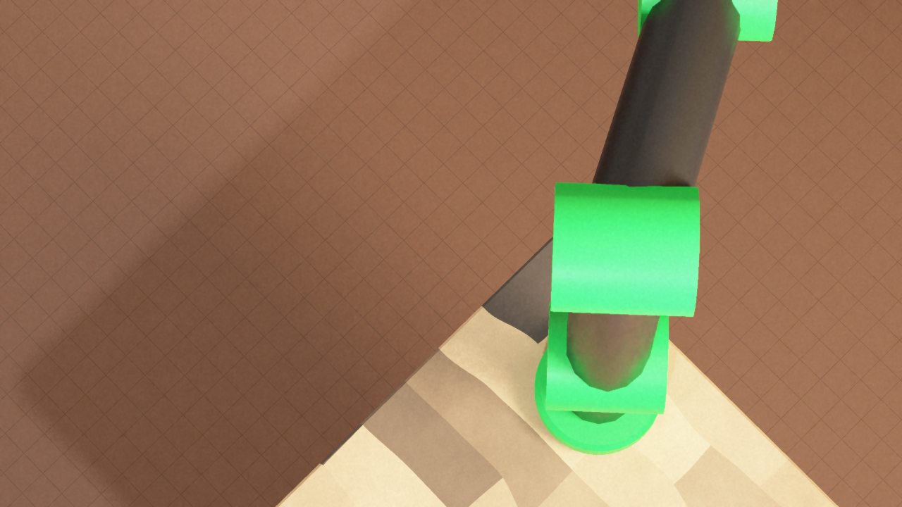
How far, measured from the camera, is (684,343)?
7.683ft

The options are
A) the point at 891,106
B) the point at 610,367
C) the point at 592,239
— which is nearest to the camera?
the point at 592,239

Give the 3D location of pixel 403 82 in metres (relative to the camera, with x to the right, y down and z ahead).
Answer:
(-0.050, -0.178, 2.401)

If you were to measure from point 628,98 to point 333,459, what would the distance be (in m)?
0.493

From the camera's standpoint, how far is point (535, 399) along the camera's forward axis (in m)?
1.632

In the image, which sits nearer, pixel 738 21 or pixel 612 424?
pixel 738 21

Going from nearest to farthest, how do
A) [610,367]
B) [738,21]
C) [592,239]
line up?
1. [592,239]
2. [738,21]
3. [610,367]

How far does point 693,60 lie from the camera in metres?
1.248

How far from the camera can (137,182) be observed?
7.845 feet

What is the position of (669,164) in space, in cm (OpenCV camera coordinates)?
(11.6, -4.7, 121.6)

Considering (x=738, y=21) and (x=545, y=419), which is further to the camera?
(x=545, y=419)

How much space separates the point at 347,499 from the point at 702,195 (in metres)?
0.837

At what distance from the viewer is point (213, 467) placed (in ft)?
7.662

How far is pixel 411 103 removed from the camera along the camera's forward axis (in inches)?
94.35

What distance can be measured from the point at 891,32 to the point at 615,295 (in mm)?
1282

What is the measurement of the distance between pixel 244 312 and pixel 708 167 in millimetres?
501

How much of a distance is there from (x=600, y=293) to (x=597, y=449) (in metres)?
0.430

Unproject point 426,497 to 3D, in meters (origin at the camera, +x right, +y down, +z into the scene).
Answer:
(-0.017, 0.174, 1.636)

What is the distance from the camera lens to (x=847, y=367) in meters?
2.332

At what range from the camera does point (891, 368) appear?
7.645ft

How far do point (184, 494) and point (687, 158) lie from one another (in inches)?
47.69

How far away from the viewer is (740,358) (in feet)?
7.668

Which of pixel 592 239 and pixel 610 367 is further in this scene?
pixel 610 367
